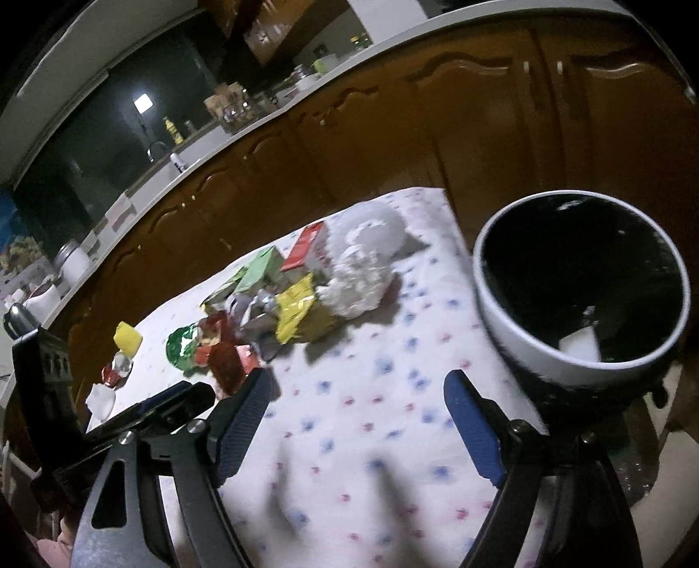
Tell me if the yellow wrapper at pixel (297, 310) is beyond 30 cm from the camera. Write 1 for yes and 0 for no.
0
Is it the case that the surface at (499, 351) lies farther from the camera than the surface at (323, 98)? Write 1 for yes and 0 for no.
0
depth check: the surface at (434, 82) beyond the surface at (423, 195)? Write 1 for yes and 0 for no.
1
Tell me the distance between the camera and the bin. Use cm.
15.1 cm.
